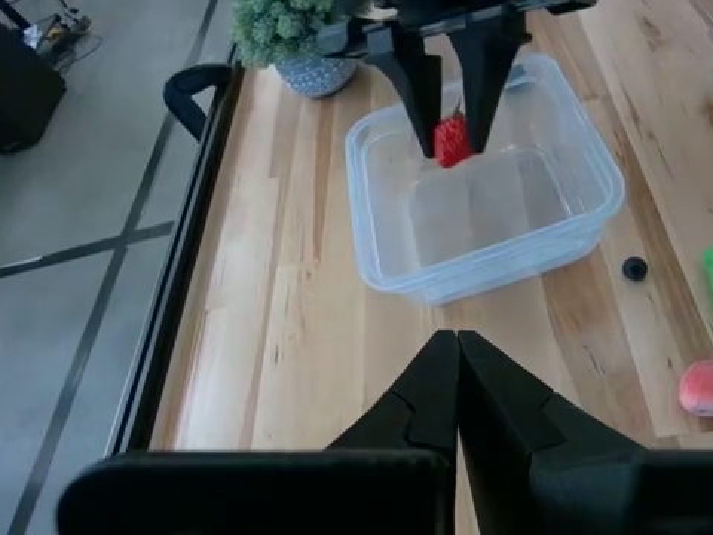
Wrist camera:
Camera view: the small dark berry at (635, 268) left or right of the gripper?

right

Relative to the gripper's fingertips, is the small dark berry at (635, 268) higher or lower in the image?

higher

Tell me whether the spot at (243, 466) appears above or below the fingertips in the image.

below

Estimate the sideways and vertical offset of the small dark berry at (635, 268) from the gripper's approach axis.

right 12.8 cm / down 4.8 cm

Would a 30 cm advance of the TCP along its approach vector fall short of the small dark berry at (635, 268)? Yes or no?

no

